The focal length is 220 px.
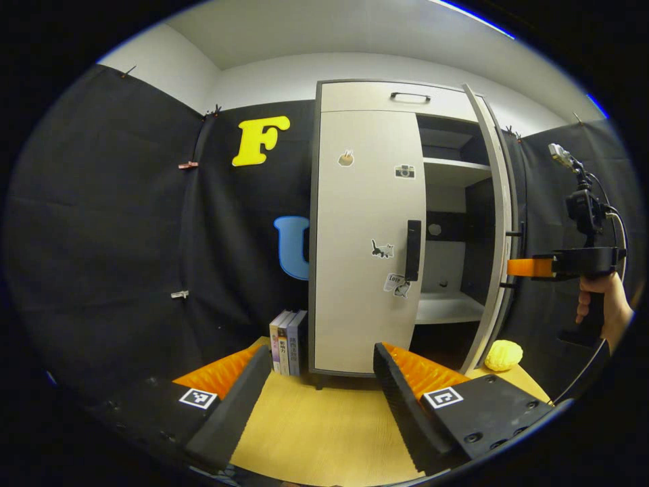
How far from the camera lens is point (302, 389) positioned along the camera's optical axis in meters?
0.573

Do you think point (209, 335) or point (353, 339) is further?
point (209, 335)

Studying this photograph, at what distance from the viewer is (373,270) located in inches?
19.30

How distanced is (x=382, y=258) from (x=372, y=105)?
0.462m

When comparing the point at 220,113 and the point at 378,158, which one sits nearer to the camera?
the point at 378,158

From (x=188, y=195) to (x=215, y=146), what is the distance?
0.334 metres

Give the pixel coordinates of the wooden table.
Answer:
(322,425)

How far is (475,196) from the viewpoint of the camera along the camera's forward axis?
1.958 feet

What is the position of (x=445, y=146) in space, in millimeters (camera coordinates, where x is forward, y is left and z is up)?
(649, -459, 417)

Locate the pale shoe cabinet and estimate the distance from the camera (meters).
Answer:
[391,98], 0.454 meters

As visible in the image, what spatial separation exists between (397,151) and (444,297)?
55.8 cm

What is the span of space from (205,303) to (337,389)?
80.8 cm

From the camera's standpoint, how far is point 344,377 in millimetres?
639

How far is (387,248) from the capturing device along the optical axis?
1.578ft

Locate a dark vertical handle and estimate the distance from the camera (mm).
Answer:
[413, 250], 435 mm

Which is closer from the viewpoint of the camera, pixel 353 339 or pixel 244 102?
pixel 353 339

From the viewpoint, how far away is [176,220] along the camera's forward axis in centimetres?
88.4

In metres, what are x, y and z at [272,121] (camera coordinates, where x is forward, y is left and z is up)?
(0.923, 0.265, 0.711)

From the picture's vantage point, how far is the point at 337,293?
1.675 feet

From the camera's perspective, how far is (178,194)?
877mm

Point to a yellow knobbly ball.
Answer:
[504, 356]
